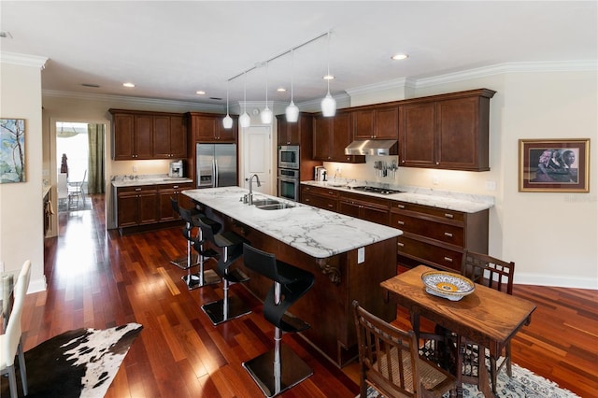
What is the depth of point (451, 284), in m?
2.061
